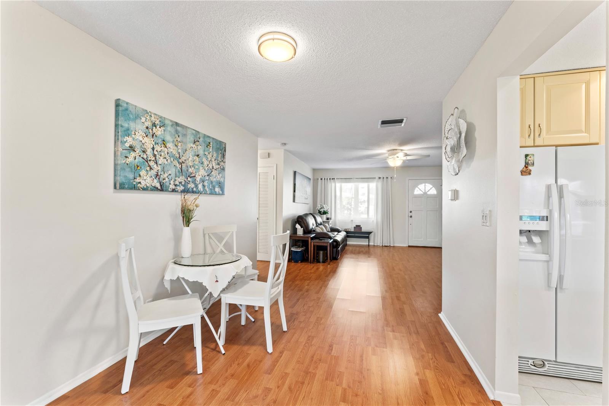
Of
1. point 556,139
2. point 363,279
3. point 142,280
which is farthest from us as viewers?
point 363,279

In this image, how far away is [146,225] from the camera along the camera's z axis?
7.65 ft

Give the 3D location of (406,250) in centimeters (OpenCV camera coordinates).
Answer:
(284, 130, 730)

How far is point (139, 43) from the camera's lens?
6.36 feet

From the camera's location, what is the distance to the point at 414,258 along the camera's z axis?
6.20m

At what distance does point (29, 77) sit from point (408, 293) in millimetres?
4295

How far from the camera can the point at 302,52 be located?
79.0 inches

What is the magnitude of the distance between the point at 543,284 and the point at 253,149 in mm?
3888

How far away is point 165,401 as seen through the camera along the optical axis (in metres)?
1.64

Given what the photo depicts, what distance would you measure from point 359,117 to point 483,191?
2000 mm

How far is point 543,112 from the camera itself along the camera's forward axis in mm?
1972

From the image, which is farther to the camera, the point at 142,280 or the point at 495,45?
the point at 142,280

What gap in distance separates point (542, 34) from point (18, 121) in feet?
9.26

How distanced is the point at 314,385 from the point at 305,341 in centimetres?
59

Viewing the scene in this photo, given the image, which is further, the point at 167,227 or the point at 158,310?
the point at 167,227

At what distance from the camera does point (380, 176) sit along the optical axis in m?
8.02

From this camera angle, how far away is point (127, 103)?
6.96 ft

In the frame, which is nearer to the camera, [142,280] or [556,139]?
[556,139]

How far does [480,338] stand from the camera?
6.25ft

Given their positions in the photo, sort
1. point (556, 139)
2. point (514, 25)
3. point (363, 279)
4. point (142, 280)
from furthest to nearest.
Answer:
point (363, 279)
point (142, 280)
point (556, 139)
point (514, 25)

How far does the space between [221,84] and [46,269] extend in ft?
6.57

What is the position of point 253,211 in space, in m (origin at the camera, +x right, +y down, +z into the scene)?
(-0.84, 0.14, 4.36)

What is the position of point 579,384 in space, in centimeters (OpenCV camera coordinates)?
(196, 129, 187)
